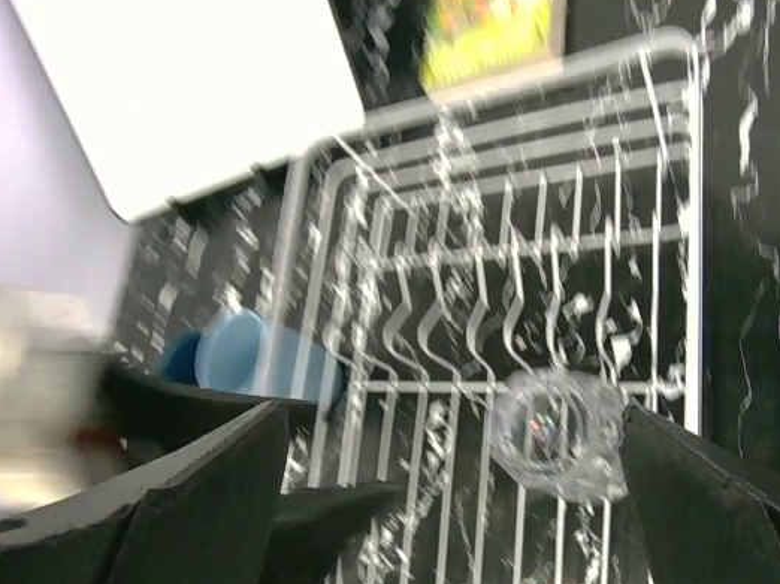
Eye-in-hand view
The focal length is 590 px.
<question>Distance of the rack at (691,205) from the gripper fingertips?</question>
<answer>Something like 34.5 cm.</answer>
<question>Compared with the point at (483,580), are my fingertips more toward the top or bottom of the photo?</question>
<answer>The fingertips are nearer the top of the photo than the point at (483,580).</answer>
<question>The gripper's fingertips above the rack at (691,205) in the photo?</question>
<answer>No.</answer>
